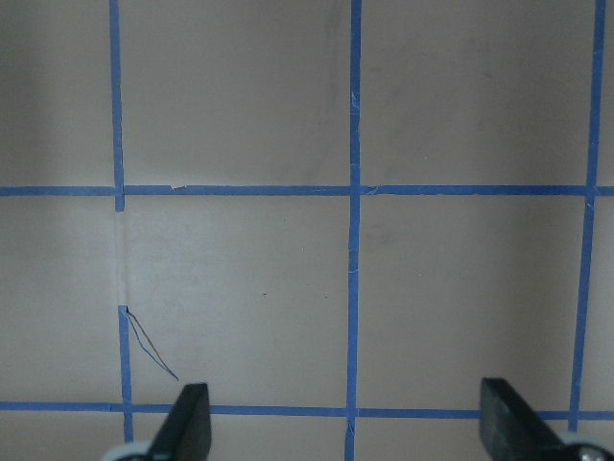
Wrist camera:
Prompt: what is distance of pixel (280,47) to the camera
Use metres. Round it. Leave out the unit.
Response: 0.45

Prompt: what is distance of pixel (354,354) to the camera
Use metres. Round it. Leave out the unit.
Response: 0.48

Prompt: what is distance of pixel (559,16) to the camera
Use metres. Round it. Leave out the unit.
Response: 0.43

Prompt: what is distance of pixel (169,327) to the camera
Use metres. Round it. Leave out the unit.
Response: 0.48

Prompt: what is distance of pixel (571,49) to the camera
Use metres. Round it. Leave out the unit.
Response: 0.44

Prompt: what is distance of pixel (122,193) to the camera
Use metres. Round it. Leave out the unit.
Response: 0.47

